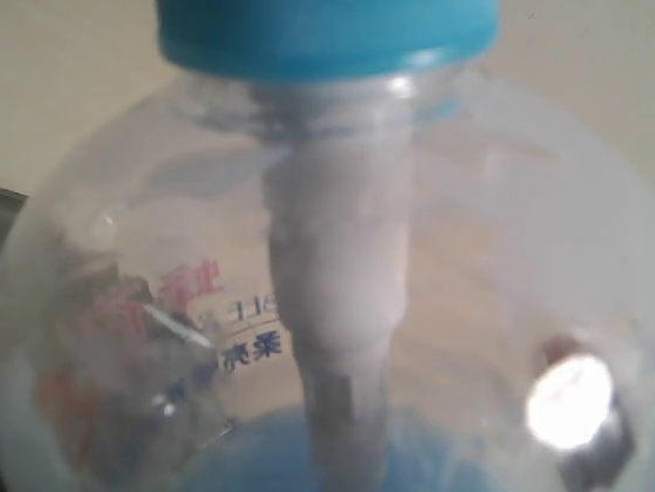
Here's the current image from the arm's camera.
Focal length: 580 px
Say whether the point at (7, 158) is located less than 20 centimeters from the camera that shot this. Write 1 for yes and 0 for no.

0

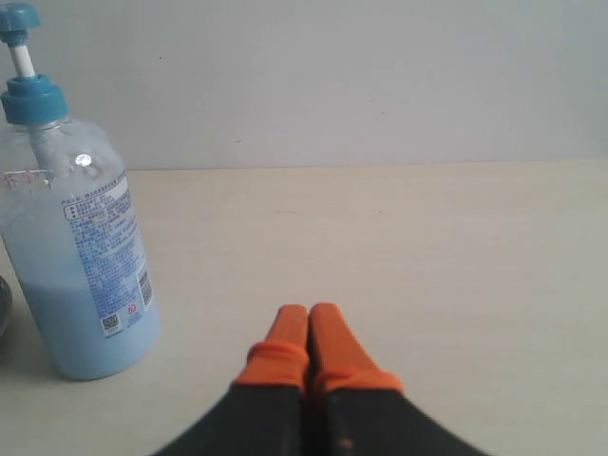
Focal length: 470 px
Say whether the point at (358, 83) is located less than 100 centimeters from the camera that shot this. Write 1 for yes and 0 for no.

1

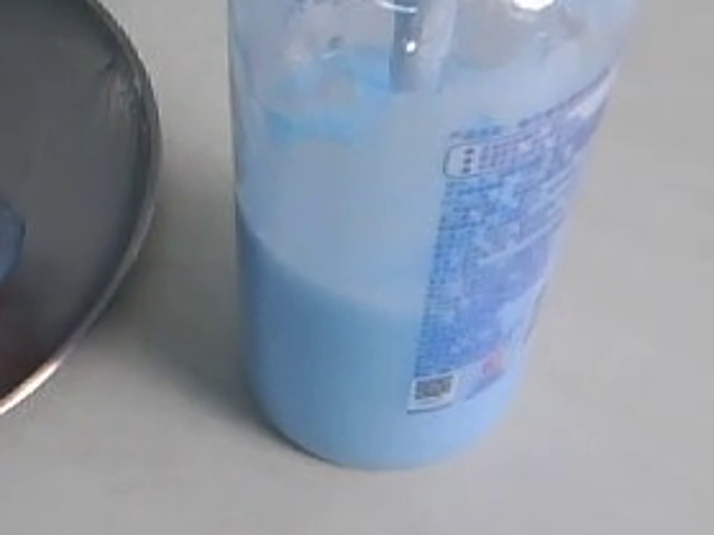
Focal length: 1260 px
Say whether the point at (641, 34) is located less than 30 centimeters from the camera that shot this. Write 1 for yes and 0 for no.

0

